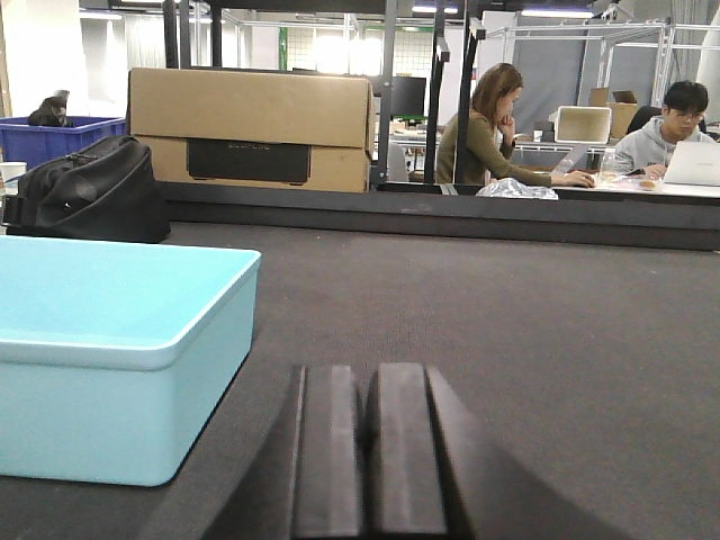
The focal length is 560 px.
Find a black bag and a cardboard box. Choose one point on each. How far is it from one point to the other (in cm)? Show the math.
Black bag: pixel (93, 194), depth ≈ 82.8 cm
Cardboard box: pixel (239, 128), depth ≈ 110.3 cm
Gap across the image ≈ 22.0 cm
Depth gap = 110.3 - 82.8 = 27.5 cm
Straight-line distance = √(gap across the image² + depth gap²) = √(22.0² + 27.5²) = 35.2 cm
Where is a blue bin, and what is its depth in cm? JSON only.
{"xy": [126, 338], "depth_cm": 57.2}
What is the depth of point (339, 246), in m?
0.983
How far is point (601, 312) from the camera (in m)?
0.717
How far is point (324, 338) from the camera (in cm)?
61.3
